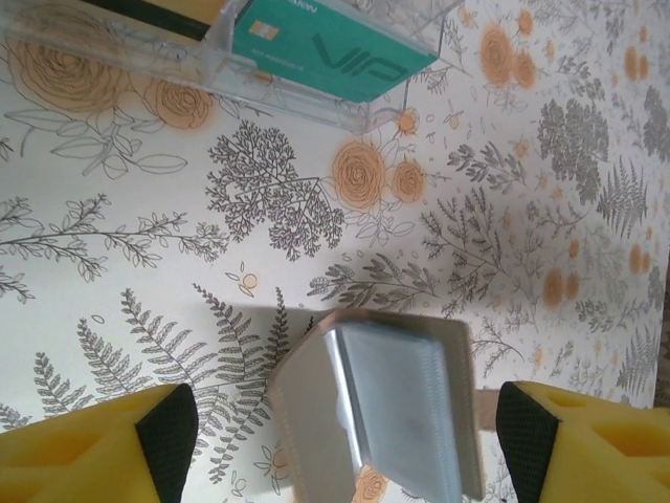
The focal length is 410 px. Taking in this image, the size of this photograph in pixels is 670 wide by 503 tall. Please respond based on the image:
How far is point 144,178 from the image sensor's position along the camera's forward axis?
0.173 m

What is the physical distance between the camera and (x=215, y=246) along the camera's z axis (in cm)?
19.3

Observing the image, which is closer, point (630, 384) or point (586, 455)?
point (586, 455)

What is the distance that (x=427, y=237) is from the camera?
281mm

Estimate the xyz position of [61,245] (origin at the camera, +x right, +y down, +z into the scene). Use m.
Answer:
(-0.108, -0.003, 0.157)

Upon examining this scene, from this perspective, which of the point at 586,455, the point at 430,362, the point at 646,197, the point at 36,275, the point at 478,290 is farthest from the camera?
the point at 646,197

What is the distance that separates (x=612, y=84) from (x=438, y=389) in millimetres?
446

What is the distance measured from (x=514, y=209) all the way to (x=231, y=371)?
0.266 meters

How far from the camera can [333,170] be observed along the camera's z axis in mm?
231

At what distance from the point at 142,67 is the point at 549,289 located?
376 millimetres

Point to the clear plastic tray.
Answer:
(126, 58)

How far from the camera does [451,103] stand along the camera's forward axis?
0.951 ft

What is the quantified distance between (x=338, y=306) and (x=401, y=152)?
0.350 feet

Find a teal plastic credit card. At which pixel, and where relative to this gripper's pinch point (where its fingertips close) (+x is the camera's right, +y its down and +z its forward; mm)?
(335, 47), offset (-3, -127, 89)

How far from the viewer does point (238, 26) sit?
0.551ft

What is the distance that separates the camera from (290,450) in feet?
0.626

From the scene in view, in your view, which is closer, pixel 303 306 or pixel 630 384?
pixel 303 306

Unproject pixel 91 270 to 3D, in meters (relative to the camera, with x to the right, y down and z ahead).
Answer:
(-0.100, 0.008, 0.163)

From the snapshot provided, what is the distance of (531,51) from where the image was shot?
0.349 meters
